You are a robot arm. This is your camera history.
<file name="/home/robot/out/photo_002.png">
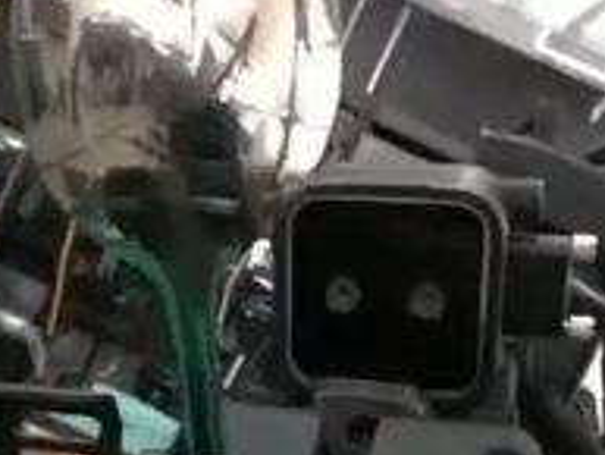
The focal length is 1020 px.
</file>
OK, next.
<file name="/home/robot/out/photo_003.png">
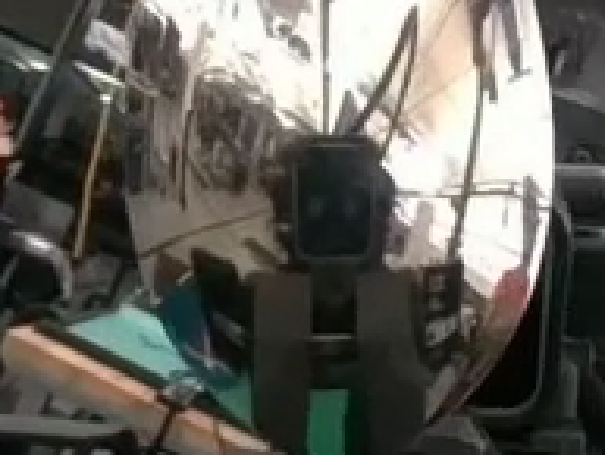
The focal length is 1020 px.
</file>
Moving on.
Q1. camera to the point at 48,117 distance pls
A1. Close to 4358 mm.

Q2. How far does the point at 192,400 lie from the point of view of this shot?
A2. Approximately 1998 mm.

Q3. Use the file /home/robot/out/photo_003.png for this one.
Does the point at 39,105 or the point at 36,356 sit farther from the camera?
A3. The point at 39,105 is further.

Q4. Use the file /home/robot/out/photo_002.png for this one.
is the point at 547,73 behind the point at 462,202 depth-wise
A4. yes

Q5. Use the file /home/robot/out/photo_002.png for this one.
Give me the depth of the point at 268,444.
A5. Approximately 192 mm.

